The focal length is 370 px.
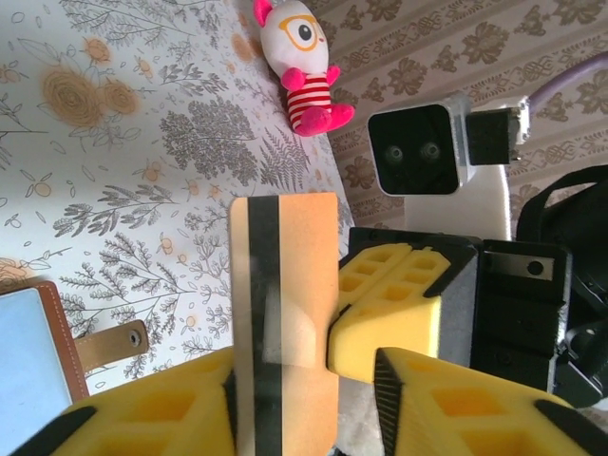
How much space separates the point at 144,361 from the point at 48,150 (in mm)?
161

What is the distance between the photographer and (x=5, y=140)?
0.225 metres

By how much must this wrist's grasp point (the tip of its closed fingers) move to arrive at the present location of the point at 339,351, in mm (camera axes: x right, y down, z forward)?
(8, 3, 19)

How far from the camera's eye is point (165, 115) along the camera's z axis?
347 millimetres

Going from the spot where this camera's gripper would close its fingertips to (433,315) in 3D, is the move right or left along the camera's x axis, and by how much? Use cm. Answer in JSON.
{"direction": "right", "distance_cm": 3.7}

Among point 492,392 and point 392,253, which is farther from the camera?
point 392,253

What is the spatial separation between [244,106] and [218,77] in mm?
49

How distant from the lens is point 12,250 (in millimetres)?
215

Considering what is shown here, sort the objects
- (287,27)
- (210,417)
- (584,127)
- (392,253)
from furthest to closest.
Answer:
(584,127)
(287,27)
(392,253)
(210,417)

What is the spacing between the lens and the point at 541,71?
0.580 m

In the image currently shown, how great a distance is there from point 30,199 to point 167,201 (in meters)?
0.108

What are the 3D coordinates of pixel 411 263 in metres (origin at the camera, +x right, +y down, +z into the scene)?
(0.041, 0.014, 0.144)

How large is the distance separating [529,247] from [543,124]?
0.546m

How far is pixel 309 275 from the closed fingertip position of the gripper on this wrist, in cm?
2.3

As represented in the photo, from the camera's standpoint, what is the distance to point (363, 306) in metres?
0.121

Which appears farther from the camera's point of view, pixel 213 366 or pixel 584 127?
pixel 584 127

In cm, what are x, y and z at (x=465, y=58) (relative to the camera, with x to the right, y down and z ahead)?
(27.0, -29.0, 62.4)

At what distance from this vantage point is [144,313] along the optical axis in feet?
0.916

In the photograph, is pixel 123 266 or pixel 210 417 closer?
pixel 210 417

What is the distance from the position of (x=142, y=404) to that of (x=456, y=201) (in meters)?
0.161

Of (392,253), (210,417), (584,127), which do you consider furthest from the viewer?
(584,127)

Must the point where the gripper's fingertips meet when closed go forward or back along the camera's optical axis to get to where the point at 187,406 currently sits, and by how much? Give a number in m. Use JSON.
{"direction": "back", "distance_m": 0.025}

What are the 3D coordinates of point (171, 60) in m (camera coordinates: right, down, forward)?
(-0.137, -0.170, 0.371)

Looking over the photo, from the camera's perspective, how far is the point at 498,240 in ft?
0.538

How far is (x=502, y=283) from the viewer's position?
16.1 centimetres

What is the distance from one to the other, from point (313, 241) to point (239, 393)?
39 millimetres

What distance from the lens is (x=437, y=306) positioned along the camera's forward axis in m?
0.115
